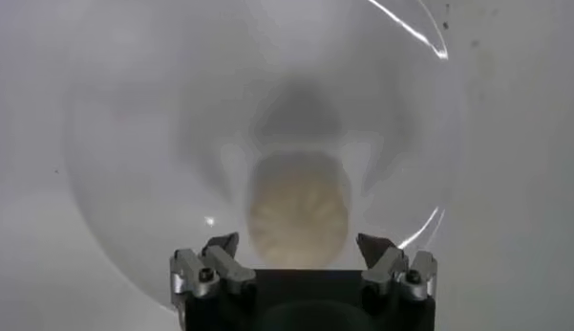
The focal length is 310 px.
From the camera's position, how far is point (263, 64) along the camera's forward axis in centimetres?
25.5

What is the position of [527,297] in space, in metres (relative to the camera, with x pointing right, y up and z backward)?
(0.224, -0.123, -0.291)

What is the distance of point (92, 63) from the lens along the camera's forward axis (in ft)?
0.80

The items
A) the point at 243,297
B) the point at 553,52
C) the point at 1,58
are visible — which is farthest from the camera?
the point at 553,52

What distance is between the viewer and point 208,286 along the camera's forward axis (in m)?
0.14

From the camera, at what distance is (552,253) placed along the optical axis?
29.1 cm

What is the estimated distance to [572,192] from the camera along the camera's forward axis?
11.43 inches

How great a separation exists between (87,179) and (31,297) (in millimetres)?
104

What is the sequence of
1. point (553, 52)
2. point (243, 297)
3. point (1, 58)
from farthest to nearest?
point (553, 52), point (1, 58), point (243, 297)

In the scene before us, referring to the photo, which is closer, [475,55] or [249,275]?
[249,275]

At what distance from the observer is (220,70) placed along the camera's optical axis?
25.2cm

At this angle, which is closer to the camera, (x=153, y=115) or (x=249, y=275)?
(x=249, y=275)

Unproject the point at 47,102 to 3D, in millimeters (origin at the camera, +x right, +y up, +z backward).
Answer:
(-190, 49, -243)

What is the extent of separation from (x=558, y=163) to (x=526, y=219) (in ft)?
0.20

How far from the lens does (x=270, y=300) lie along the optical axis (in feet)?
0.46

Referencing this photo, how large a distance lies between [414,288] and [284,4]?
0.22 meters

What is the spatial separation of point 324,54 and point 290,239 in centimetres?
15.7

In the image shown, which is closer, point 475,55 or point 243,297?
point 243,297

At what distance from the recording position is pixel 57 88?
0.799 feet

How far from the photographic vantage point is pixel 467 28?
0.27 m

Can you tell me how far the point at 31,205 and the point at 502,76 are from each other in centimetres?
41.2

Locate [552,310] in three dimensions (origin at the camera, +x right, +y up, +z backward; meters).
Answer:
(0.249, -0.136, -0.294)

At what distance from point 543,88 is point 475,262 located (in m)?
0.17
